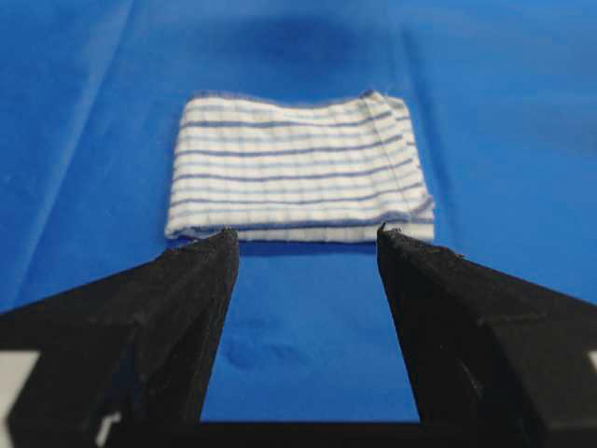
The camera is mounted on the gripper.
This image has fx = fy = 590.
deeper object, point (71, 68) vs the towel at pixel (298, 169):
point (71, 68)
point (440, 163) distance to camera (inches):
18.1
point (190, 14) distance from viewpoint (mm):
606
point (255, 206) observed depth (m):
0.419
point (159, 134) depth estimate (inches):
18.9
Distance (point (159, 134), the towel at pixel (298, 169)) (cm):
12.2
